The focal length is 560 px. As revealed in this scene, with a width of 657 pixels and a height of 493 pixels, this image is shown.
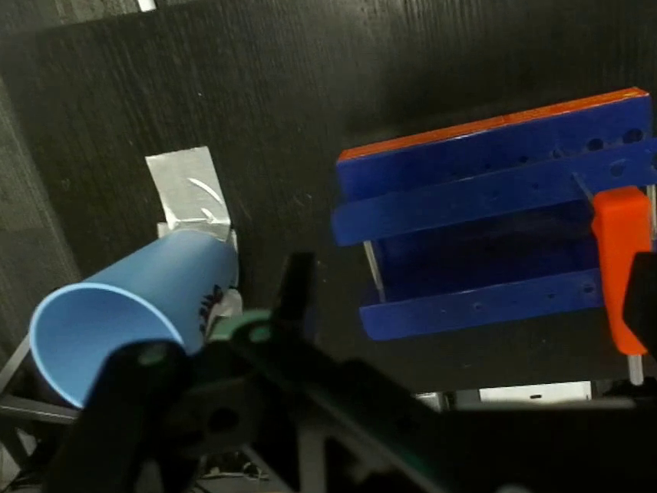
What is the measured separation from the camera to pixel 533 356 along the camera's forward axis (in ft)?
1.272

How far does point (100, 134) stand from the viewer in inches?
15.70

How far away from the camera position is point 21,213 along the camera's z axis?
4.684ft

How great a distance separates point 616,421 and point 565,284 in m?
0.246

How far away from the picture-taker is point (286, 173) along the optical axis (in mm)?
386

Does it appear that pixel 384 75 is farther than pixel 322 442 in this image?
Yes

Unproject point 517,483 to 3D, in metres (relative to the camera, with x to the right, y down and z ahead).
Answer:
(0.023, 0.029, 0.066)

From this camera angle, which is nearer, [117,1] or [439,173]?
[439,173]

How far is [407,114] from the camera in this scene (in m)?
0.356

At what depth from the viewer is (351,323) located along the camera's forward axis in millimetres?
416

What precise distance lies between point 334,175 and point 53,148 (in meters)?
0.196

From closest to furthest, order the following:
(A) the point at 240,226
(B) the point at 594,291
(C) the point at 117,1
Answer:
(B) the point at 594,291 < (A) the point at 240,226 < (C) the point at 117,1

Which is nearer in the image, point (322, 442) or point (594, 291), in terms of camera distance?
point (322, 442)

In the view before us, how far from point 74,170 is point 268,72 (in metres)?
0.157

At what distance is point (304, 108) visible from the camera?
1.205 ft

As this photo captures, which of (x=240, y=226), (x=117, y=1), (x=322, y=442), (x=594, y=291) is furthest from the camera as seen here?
(x=117, y=1)

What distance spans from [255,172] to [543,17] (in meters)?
0.205

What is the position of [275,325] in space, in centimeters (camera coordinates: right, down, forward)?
(-1.1, 1.6, 11.6)

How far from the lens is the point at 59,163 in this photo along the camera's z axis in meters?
0.413

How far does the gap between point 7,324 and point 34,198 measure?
39.2 cm

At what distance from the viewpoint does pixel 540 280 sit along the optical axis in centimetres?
32.1

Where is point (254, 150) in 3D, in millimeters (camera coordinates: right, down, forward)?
(-49, -64, 384)

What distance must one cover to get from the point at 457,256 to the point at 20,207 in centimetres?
132.9
